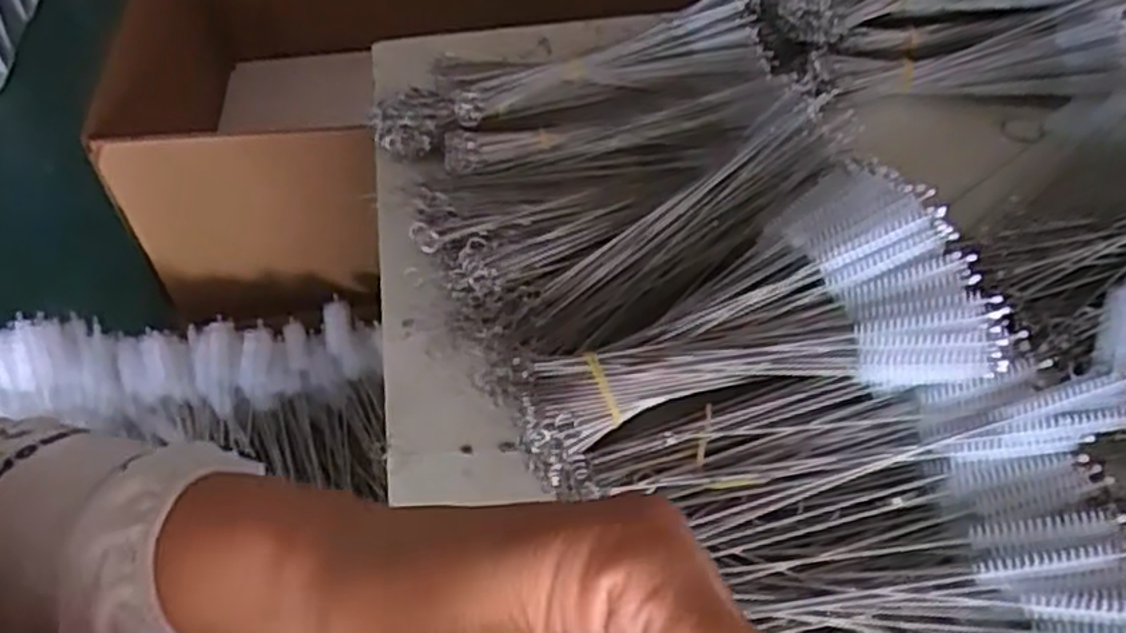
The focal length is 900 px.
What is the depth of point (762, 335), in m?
0.387
